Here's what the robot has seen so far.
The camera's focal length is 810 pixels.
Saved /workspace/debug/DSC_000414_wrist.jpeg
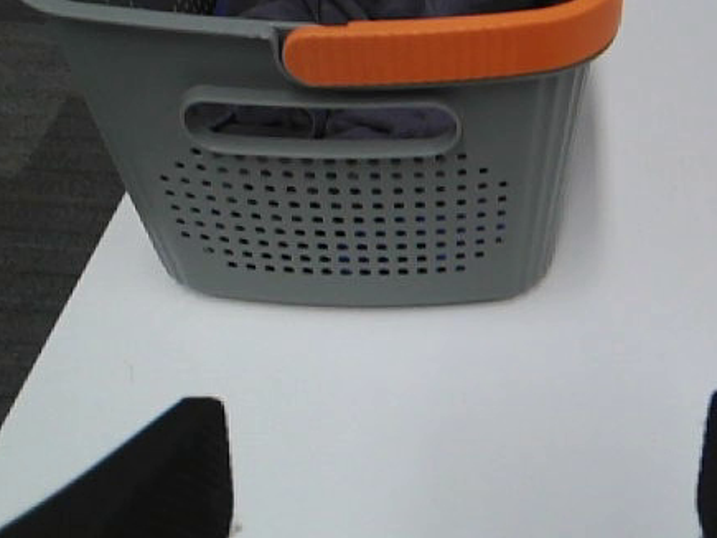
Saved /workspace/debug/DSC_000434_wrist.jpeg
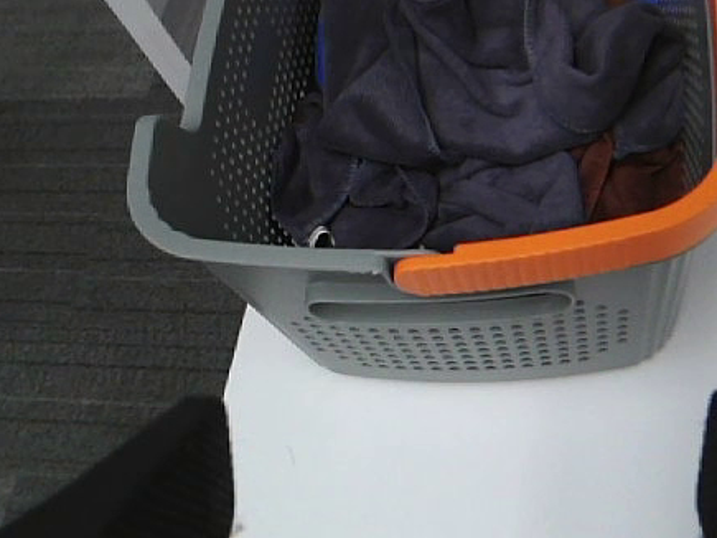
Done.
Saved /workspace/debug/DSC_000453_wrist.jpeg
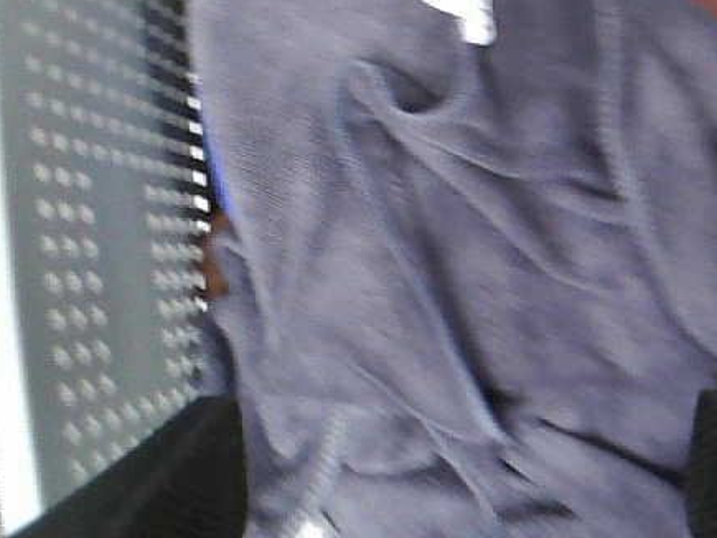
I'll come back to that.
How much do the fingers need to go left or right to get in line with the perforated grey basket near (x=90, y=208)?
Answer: left by 11.3 centimeters
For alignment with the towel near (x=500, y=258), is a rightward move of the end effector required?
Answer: yes
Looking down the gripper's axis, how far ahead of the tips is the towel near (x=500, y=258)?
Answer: around 15.9 centimeters
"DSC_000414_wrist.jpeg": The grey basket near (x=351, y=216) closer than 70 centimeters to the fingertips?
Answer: yes
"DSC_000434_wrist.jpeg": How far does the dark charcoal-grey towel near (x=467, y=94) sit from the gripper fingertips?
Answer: around 40.7 centimeters
